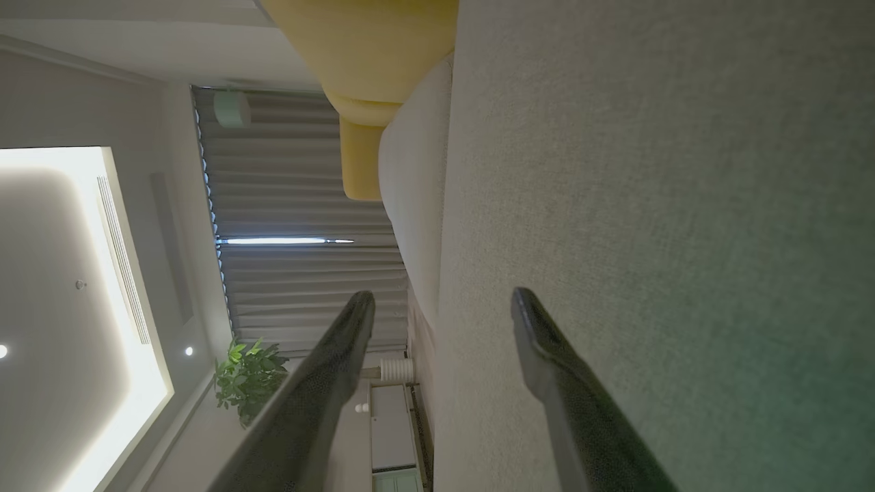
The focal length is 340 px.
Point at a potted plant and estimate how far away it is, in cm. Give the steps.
Position in the image: (250, 374)
Opposite edges: (223, 405), (268, 347)
Size in pixels = sqrt((268 - 223)^2 + (405 - 347)^2) = 73 px
Real size ≈ 65.4 cm
Distance = focal length * real size / size in pixels = 340 * 65.4 / 73 = 304.6 cm
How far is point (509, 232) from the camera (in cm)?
21.1
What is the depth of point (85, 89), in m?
2.094
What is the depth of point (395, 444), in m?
2.518
